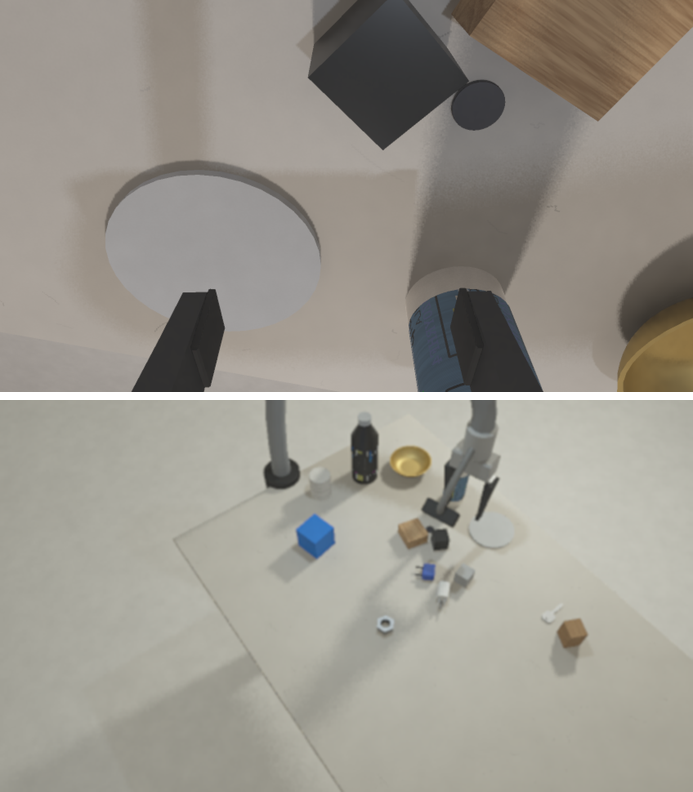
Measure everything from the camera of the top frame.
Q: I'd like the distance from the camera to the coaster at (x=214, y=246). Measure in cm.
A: Maybe 20.4 cm.
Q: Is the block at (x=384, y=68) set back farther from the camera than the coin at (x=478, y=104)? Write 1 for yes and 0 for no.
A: 0
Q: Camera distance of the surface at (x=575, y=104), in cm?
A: Around 14.0 cm.
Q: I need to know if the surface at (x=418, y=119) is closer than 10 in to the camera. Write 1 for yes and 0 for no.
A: 1
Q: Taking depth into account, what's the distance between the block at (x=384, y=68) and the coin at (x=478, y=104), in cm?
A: About 5.6 cm apart.
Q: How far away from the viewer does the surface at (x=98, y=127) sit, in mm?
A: Its depth is about 173 mm.
